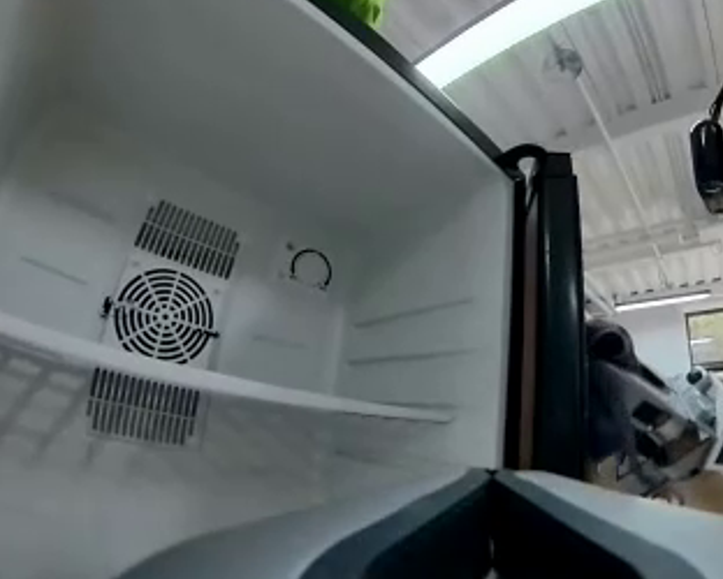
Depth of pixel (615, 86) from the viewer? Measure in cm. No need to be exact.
150 cm.
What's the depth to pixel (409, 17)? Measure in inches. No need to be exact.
61 in.
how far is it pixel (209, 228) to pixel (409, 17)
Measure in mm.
1835 mm.
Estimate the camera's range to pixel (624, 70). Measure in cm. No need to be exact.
139 cm.
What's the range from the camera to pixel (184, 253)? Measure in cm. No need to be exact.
31 cm.
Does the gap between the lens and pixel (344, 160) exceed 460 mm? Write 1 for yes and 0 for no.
0
